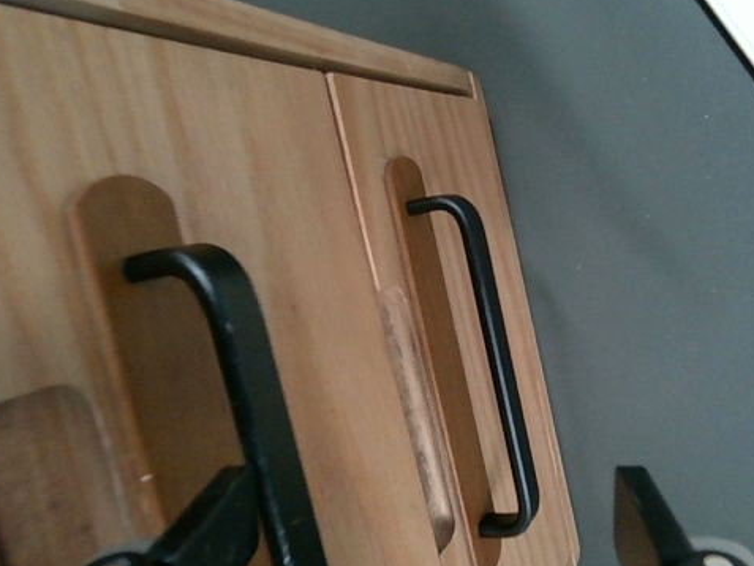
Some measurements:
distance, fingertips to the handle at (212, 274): 7 centimeters
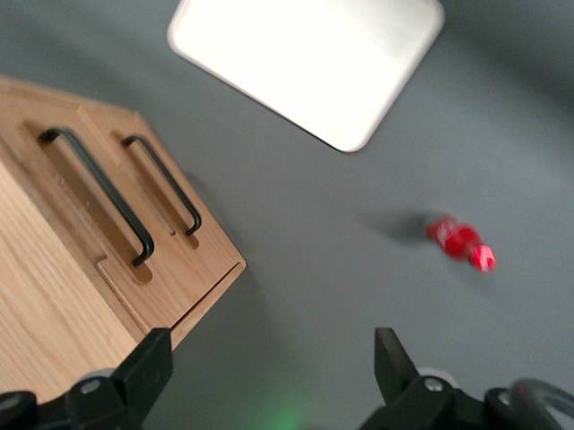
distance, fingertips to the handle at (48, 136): 34 centimeters
